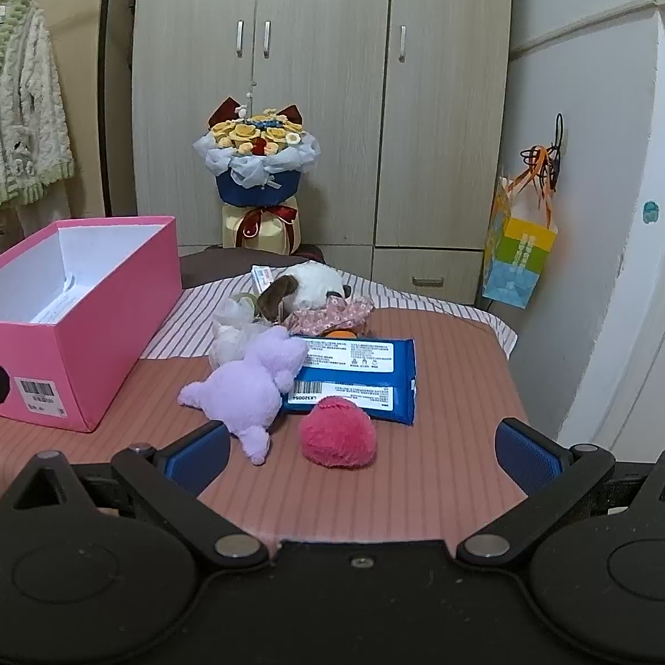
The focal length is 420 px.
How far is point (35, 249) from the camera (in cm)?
43.8
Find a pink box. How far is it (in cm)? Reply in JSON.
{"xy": [67, 364], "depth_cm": 27.1}
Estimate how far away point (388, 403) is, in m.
0.361
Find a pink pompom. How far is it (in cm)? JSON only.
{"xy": [337, 432], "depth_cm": 30.5}
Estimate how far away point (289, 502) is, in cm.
28.1
